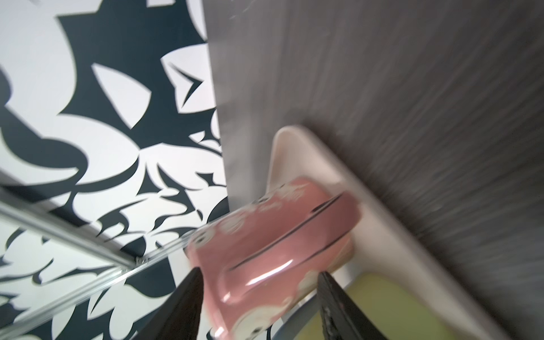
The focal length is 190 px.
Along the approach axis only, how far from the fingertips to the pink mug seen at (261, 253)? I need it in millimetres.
Close to 18 mm.
